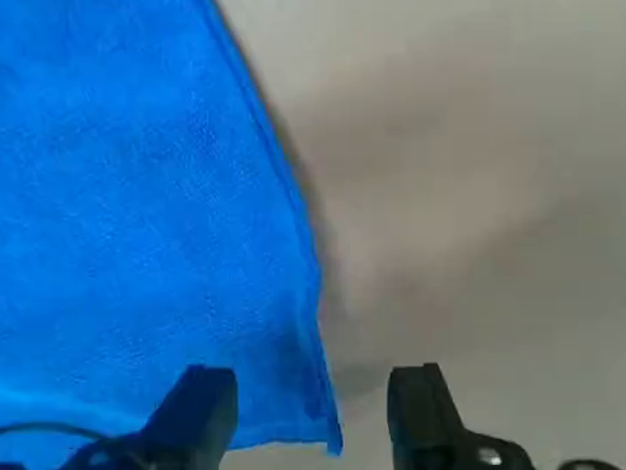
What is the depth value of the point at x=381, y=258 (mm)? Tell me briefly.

Estimated at 170 millimeters.

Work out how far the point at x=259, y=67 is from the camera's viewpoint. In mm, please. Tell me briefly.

Maybe 154 millimeters.

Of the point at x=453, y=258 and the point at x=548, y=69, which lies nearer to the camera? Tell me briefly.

Closer: the point at x=548, y=69

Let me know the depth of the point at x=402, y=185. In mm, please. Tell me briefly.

Approximately 162 millimeters.

